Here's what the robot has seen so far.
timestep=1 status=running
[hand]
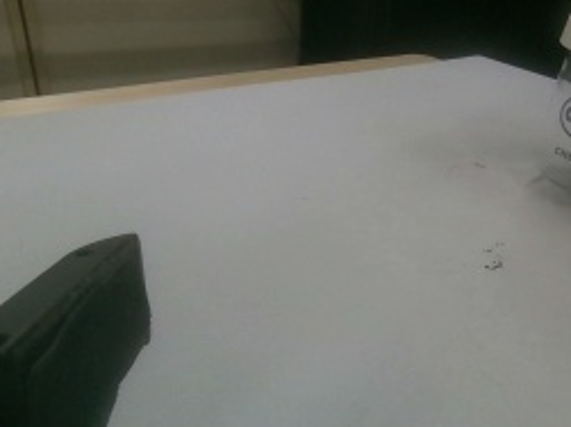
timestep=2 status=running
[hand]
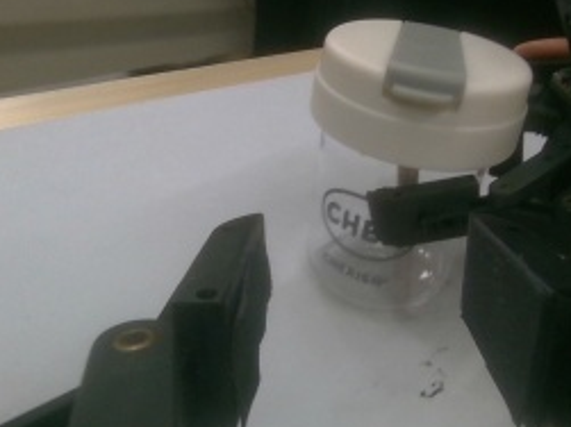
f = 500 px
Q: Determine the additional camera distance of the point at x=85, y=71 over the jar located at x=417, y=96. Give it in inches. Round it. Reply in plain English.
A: Roughly 58 inches farther from the camera.
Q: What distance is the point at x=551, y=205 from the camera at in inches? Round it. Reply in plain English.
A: The depth is 6 inches.
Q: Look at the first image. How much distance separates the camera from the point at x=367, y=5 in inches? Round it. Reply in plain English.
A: It's roughly 59 inches from the lens.
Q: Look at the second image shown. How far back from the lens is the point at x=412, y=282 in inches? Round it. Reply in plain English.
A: Depth: 9 inches.
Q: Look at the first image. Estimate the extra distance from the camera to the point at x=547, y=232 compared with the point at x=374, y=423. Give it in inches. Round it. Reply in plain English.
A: Close to 5 inches.
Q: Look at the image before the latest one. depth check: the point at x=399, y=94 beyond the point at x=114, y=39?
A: No.
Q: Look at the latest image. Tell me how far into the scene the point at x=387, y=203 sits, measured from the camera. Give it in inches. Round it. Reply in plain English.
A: I'd estimate 7 inches.
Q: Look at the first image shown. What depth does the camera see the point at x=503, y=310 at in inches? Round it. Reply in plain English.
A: It's 9 inches away.
